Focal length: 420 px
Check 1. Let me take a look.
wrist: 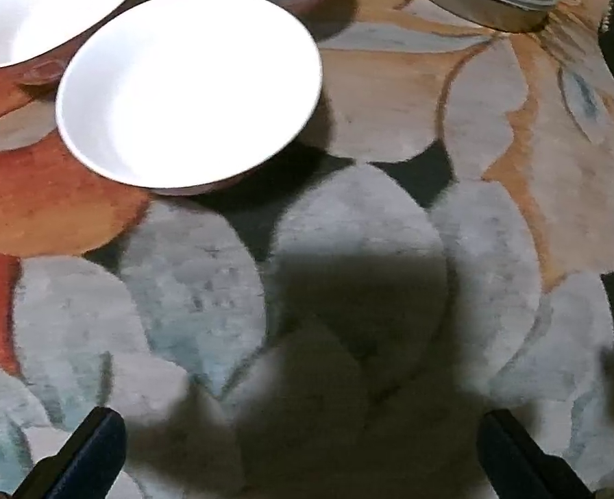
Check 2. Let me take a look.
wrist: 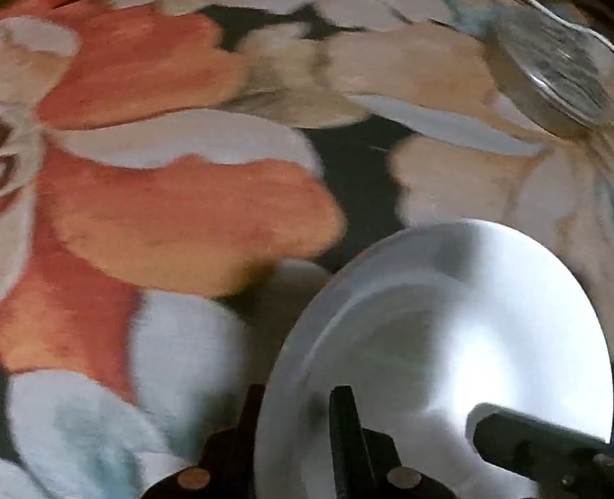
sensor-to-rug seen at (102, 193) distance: 206 mm
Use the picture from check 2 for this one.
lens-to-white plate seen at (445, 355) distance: 134 mm
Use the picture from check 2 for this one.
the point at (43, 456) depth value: 157 mm
